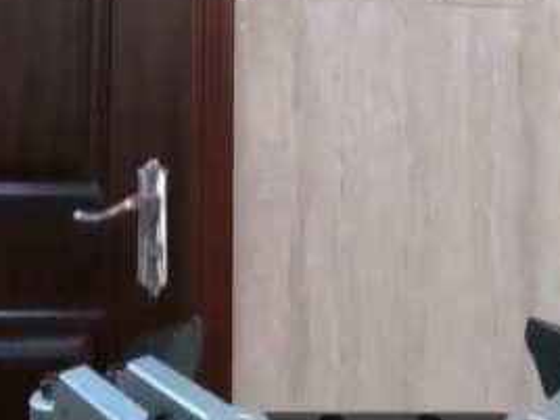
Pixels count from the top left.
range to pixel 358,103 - 94.6 cm
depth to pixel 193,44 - 92.0 cm
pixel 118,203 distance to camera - 102.7 cm
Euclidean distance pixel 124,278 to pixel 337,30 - 41.2 cm
